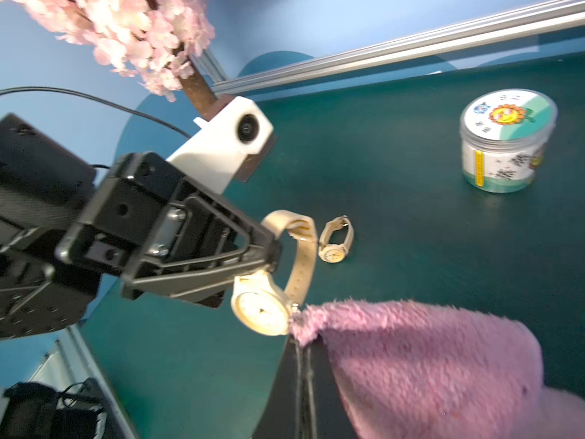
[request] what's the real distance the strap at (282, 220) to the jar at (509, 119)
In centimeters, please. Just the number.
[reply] 30.4
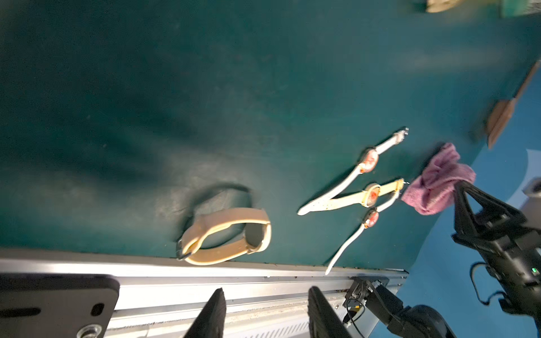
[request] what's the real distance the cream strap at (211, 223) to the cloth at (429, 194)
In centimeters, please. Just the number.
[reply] 38.5
